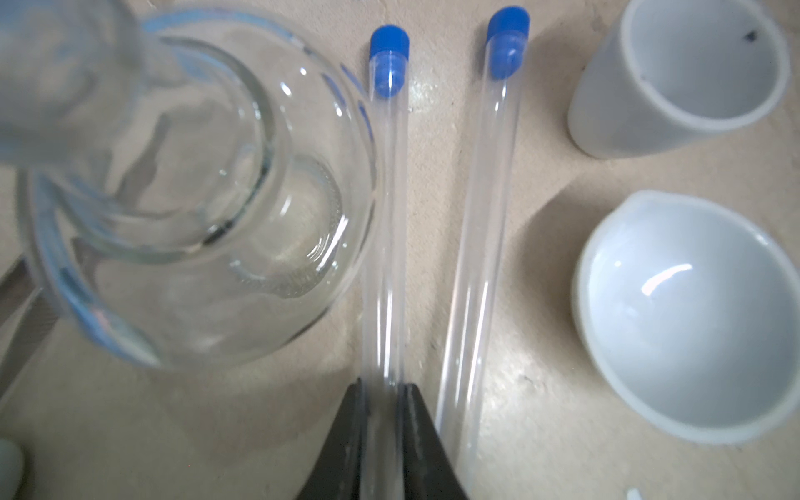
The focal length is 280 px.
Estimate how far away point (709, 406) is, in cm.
8.1
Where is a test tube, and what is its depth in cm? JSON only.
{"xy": [459, 391], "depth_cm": 9.8}
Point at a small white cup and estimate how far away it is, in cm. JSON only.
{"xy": [687, 73], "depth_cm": 9.2}
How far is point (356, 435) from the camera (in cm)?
7.1
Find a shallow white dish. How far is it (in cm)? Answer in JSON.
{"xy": [687, 282], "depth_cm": 9.1}
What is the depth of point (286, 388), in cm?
9.9
